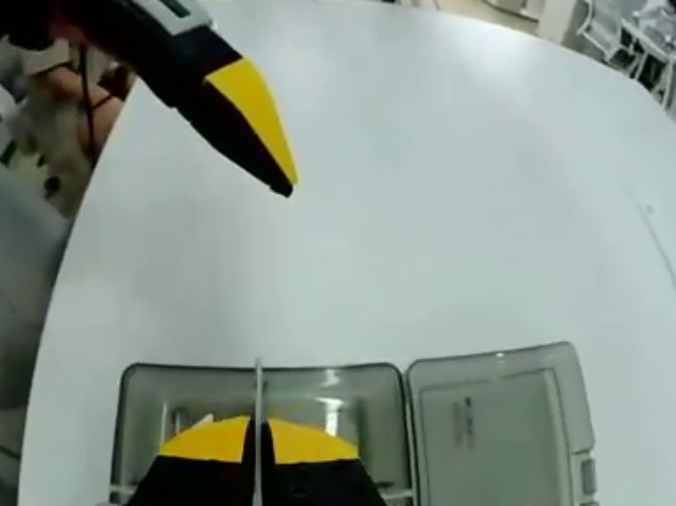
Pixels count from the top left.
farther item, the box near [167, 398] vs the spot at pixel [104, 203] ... the spot at pixel [104, 203]
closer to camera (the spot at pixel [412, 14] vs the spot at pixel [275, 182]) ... the spot at pixel [275, 182]
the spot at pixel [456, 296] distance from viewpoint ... 225mm
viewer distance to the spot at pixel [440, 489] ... 133mm
